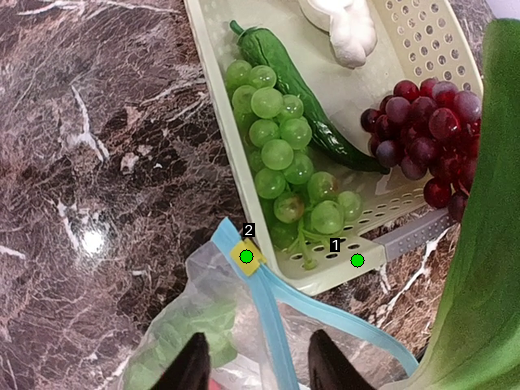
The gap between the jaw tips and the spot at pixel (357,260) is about seven centimetres.
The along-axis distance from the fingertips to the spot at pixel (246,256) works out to four centimetres.
